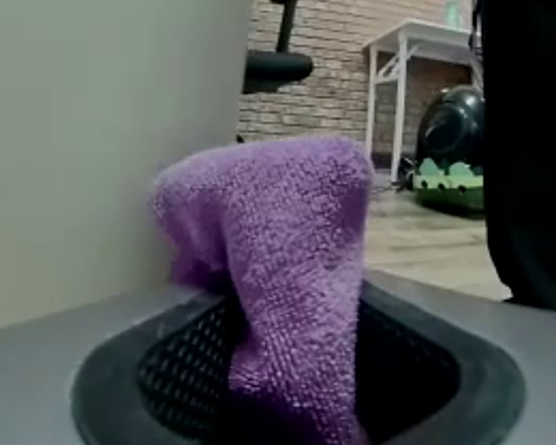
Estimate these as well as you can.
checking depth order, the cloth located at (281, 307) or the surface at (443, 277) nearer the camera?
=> The cloth located at (281, 307), it seems.
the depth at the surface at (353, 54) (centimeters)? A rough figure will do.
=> The camera is 170 cm from the surface at (353, 54).
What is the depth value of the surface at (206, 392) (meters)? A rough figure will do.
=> Roughly 0.10 m from the viewpoint.
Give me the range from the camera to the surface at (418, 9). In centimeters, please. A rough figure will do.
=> It's about 163 cm away.
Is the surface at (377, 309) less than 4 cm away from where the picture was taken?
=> no
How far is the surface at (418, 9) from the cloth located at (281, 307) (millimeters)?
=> Straight line: 2224 mm.
